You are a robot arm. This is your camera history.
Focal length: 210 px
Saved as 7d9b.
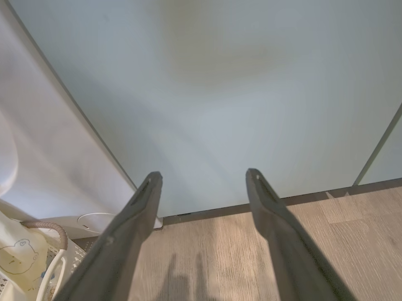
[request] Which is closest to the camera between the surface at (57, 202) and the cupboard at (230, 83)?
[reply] The cupboard at (230, 83).
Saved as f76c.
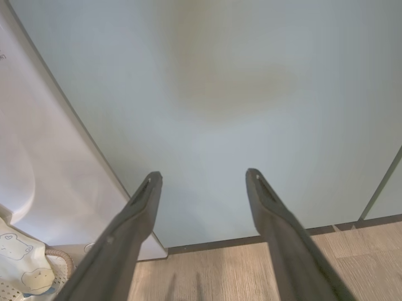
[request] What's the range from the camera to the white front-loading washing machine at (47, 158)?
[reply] Around 26.8 cm.
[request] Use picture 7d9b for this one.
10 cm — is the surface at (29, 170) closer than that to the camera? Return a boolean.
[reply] False
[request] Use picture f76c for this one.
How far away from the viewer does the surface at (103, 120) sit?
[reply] Around 23.4 cm.
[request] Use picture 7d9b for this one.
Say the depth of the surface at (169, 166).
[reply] Around 32.7 cm.
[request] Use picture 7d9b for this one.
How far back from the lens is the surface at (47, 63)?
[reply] Around 20.0 cm.
